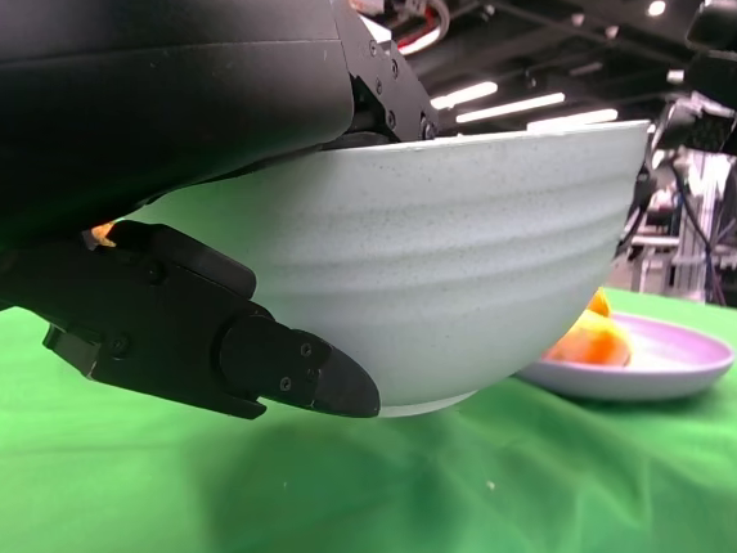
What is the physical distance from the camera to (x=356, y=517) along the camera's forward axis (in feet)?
0.583

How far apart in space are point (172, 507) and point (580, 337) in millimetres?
240

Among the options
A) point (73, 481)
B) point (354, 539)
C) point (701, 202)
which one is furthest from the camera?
point (701, 202)

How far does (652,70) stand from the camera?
6419 mm

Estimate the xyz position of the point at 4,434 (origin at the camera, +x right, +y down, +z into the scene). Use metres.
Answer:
(-0.168, 0.073, 0.229)

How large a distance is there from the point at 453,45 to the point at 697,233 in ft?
15.245

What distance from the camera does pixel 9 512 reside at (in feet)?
0.562

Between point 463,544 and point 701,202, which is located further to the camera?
point 701,202

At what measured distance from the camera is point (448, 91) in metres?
6.863

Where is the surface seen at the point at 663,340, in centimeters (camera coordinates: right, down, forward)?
(23.4, 5.1, 40.0)

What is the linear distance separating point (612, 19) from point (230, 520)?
6.668 metres

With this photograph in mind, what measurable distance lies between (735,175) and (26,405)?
10.295 ft

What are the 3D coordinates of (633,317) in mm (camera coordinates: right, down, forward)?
(226, 34, 429)

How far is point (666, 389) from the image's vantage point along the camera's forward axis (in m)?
0.288

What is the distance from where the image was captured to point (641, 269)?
10.735 feet

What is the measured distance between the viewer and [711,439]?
10.16 inches

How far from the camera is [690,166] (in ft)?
7.846

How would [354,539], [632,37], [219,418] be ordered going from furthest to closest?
[632,37], [219,418], [354,539]

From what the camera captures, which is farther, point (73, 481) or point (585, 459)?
point (585, 459)

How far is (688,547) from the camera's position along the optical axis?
7.10 inches

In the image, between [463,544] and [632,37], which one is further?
[632,37]

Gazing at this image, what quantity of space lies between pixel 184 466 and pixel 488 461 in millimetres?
129

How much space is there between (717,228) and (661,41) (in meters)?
4.484
